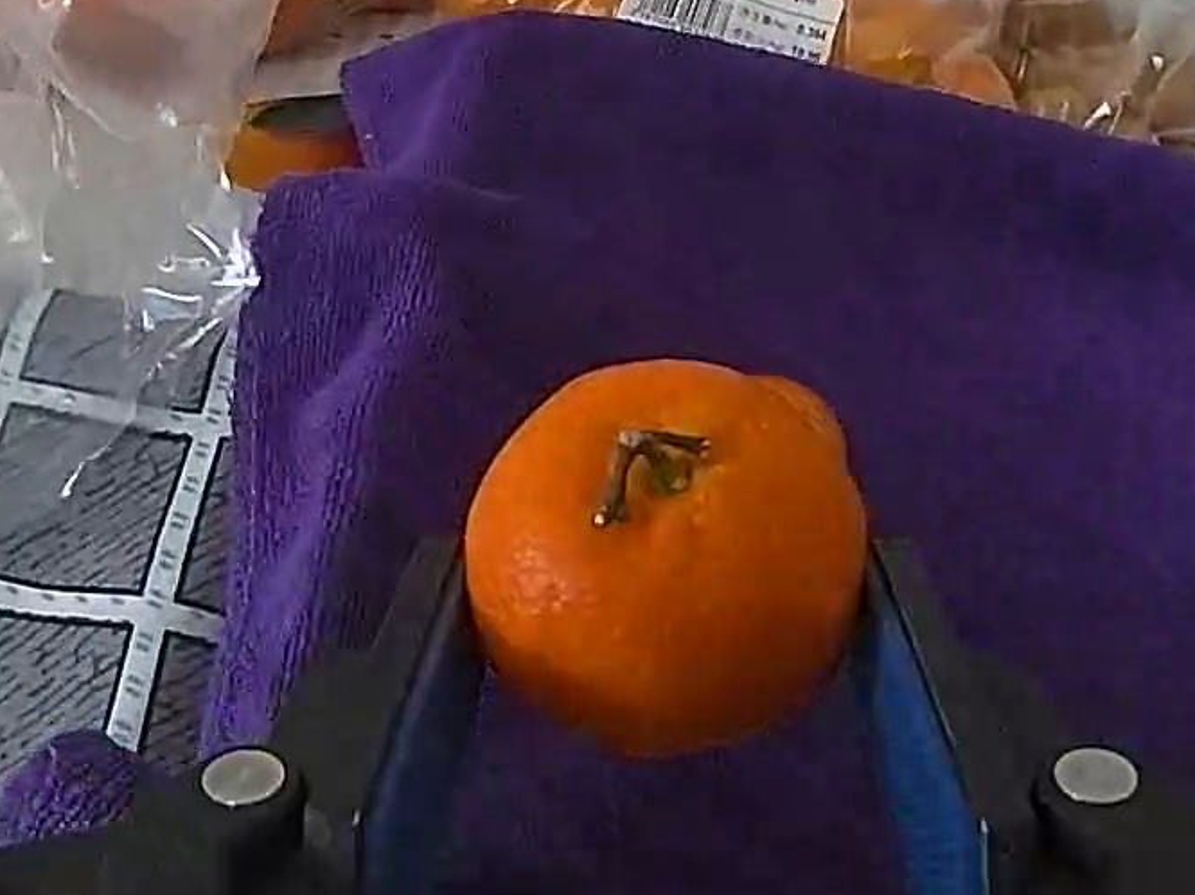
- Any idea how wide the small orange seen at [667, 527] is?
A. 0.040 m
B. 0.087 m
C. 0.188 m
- A.
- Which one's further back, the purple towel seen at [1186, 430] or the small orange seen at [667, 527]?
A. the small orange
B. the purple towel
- B.
